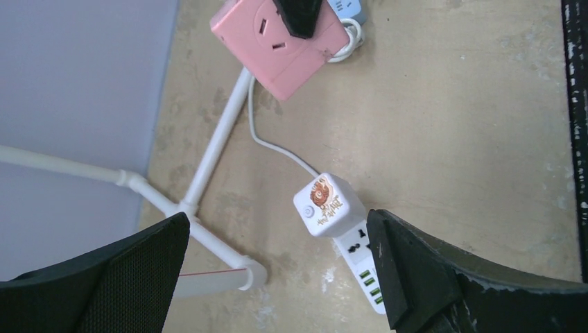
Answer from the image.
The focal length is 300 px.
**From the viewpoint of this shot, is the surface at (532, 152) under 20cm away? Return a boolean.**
False

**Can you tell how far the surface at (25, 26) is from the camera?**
50.3cm.

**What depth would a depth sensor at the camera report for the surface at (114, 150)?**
62.6cm.

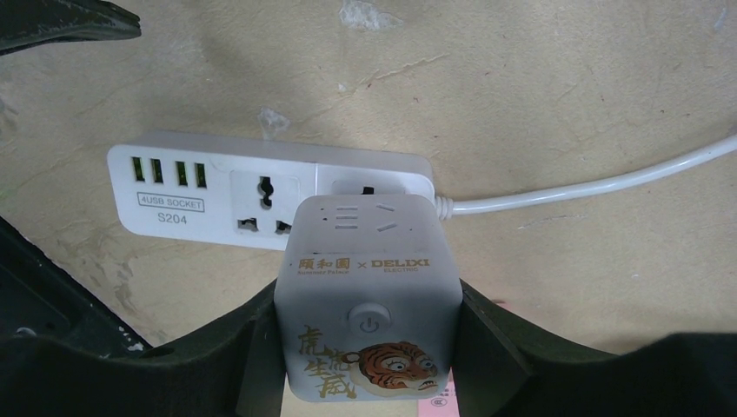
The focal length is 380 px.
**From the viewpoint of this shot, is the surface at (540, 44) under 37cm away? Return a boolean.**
True

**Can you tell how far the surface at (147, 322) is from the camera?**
26.0cm.

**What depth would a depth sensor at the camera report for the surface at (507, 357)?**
7.0cm.

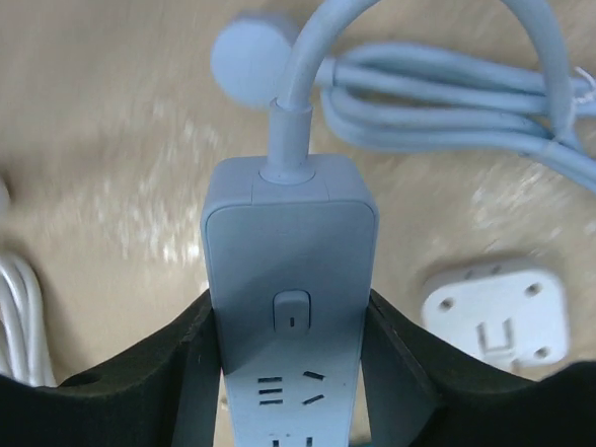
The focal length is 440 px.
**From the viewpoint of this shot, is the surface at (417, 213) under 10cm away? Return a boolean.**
False

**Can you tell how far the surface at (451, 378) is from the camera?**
7.5cm.

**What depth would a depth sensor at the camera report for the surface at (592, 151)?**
19.5cm.

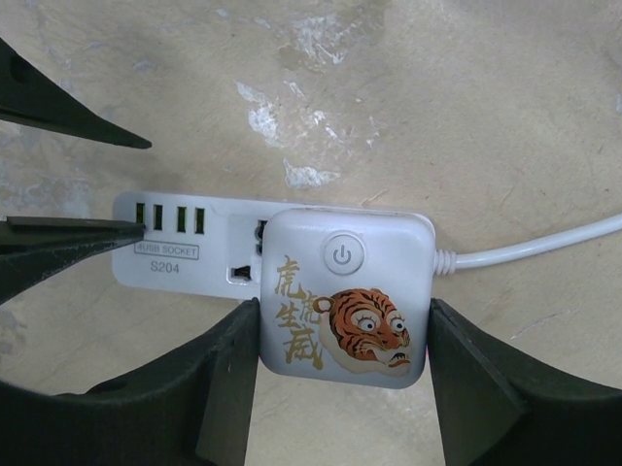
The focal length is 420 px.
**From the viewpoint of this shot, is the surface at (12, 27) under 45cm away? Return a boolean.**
True

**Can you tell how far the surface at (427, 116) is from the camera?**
21.1cm.

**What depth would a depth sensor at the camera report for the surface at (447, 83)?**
20.7cm.

